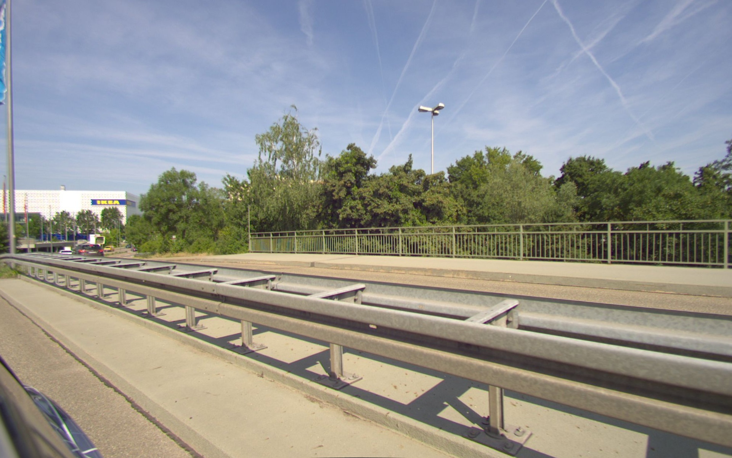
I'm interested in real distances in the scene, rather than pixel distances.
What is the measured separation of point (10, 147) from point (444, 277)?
17.8 meters

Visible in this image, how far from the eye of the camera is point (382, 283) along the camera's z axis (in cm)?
991

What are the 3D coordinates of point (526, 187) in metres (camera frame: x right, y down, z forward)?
(16.68, -3.95, 38.21)

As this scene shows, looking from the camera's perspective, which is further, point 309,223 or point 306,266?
point 309,223

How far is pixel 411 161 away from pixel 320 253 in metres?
6.70

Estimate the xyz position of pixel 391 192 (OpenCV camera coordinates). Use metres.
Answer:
(1.47, -1.60, 17.80)

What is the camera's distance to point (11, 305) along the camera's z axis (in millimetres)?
8342

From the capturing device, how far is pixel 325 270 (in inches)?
554

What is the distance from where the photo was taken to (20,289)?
10223 millimetres

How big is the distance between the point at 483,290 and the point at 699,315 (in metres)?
3.60

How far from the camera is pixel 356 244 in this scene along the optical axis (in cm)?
1771

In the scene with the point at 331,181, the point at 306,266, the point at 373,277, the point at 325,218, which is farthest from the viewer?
the point at 325,218

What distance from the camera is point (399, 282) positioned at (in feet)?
32.9

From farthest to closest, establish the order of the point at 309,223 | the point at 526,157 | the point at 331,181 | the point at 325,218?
the point at 526,157 → the point at 309,223 → the point at 325,218 → the point at 331,181

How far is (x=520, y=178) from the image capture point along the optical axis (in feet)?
124

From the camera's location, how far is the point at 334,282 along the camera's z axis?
34.4ft

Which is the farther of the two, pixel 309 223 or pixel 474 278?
pixel 309 223

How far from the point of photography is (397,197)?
17379mm

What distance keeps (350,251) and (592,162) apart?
159 feet

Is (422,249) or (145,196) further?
(145,196)

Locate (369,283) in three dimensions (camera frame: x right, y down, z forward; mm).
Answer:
(244, 1438, 10216)

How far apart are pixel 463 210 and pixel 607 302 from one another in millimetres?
13759

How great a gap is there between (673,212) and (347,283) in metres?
29.7
